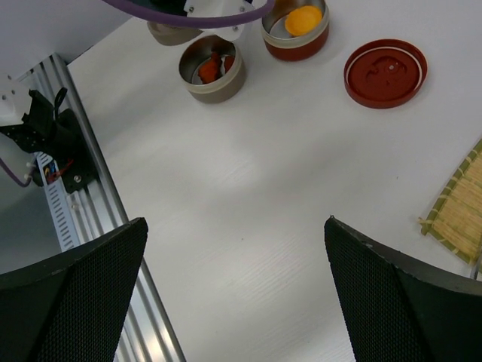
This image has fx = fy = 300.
Question: Tell me the sideways distance I'd have to cover to line up with the lid at (x=385, y=71). In cm, please. Roughly is fine.
Answer: Right 23 centimetres.

Question: Is the lid at (x=385, y=71) beyond where the jaws end up after a 60 centimetres advance along their pointing direction? Yes or no?
Answer: No.

